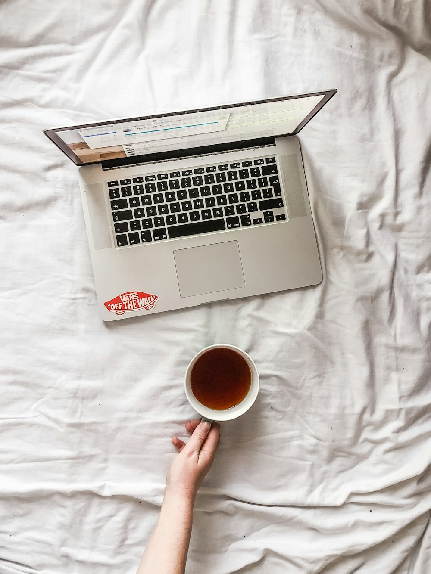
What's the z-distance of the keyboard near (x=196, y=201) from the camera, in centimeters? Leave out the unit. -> 91.1
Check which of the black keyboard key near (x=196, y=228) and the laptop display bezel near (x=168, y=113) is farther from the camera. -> black keyboard key
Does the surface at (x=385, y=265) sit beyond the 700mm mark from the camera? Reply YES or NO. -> YES
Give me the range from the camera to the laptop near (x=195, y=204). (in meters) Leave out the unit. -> 0.912
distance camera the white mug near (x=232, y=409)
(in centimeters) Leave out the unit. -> 91.1
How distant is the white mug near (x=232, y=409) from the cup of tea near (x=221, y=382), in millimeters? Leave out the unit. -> 44
